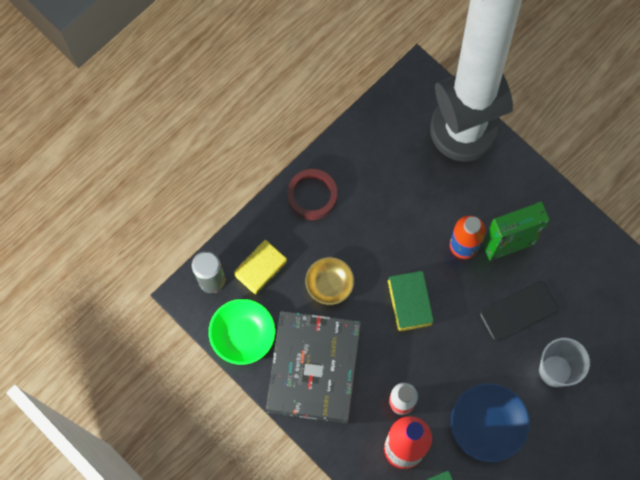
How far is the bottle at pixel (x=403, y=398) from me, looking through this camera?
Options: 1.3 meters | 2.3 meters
2.3 meters
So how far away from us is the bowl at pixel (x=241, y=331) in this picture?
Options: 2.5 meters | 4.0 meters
2.5 meters
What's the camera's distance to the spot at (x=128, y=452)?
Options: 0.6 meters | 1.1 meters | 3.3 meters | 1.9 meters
3.3 meters
